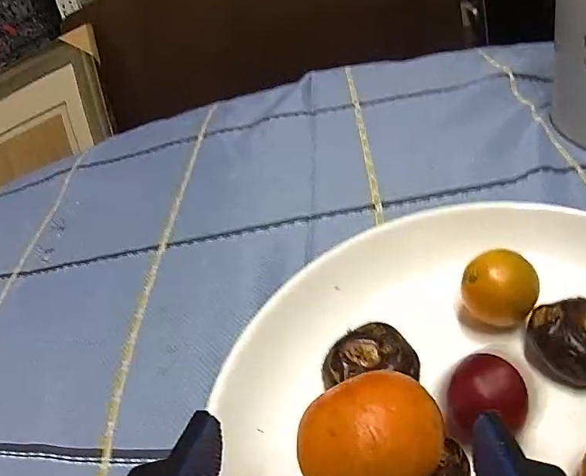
How far back from the lens is the point at (x=412, y=20)?
Answer: The depth of the point at (x=412, y=20) is 972 mm.
Is it the point at (x=361, y=427) or the point at (x=225, y=115) that's closer to the camera?
Answer: Looking at the point at (x=361, y=427) and the point at (x=225, y=115), what sits nearer the lens is the point at (x=361, y=427).
How far is the point at (x=24, y=41) from where the picture was taken?
Answer: Looking through the camera, the point at (x=24, y=41) is about 1025 mm away.
Looking at this photo, what's the depth of the point at (x=23, y=50)?
Answer: By my estimate, the point at (x=23, y=50) is 1038 mm from the camera.
camera to the point at (x=364, y=319) distance pls
Answer: From where the picture was taken, the point at (x=364, y=319) is about 225 mm away.
